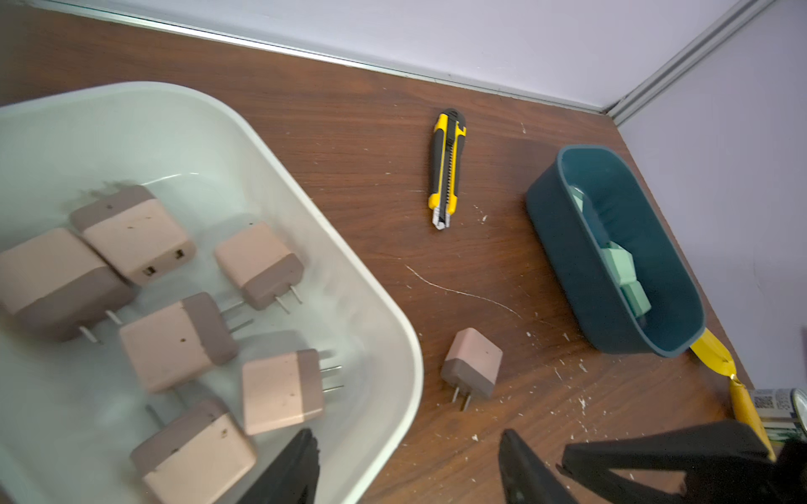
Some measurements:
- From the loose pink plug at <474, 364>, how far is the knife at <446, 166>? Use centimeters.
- 20.4 cm
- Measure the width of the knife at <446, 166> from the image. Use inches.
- 1.4 in
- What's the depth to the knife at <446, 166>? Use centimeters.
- 32.2 cm
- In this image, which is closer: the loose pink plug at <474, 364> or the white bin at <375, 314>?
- the white bin
